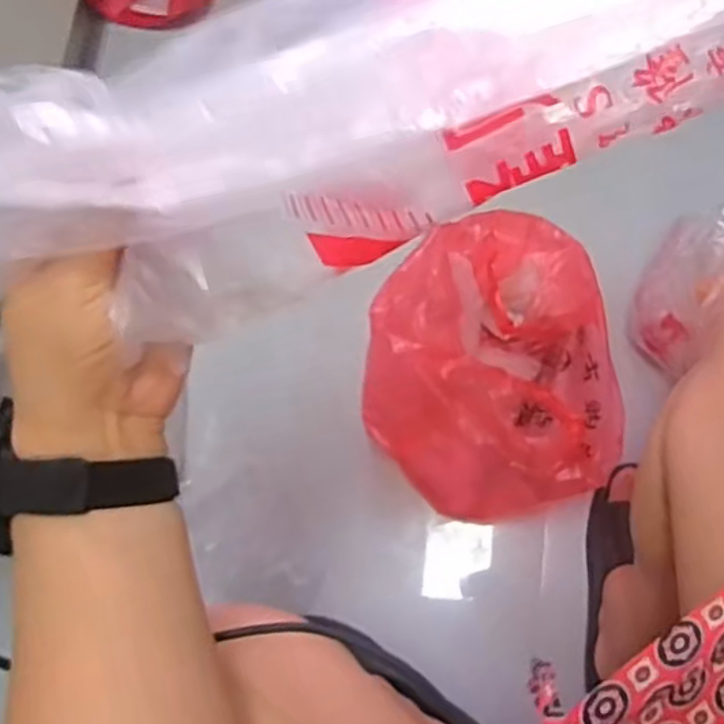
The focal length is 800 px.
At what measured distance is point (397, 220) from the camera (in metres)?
0.289

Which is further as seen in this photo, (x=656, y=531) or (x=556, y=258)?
(x=556, y=258)

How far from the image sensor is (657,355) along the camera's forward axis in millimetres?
897

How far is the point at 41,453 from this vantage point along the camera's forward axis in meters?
0.351

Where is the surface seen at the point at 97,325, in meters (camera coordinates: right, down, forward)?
(-0.104, -0.015, 0.348)

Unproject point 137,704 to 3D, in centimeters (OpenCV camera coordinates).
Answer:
(-8.7, 13.8, 33.9)

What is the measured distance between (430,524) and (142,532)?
66.2 centimetres

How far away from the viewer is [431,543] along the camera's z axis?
0.977m

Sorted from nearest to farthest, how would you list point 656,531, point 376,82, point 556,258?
point 376,82, point 656,531, point 556,258

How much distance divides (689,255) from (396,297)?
0.340 metres

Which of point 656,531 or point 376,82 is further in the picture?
point 656,531

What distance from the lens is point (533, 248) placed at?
859mm

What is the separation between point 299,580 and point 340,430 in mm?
182

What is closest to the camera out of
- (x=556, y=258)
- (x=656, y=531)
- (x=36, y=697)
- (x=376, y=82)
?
(x=376, y=82)

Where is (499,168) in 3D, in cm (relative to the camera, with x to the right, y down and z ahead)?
(5.0, -6.8, 27.4)

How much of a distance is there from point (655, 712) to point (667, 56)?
367 mm

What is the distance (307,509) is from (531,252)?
386 millimetres

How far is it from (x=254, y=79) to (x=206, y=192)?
47mm

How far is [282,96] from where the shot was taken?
27.7 cm

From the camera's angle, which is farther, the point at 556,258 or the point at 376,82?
the point at 556,258

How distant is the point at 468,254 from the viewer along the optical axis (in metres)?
0.831

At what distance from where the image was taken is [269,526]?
89.6cm

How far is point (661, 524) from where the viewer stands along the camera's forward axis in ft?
1.904
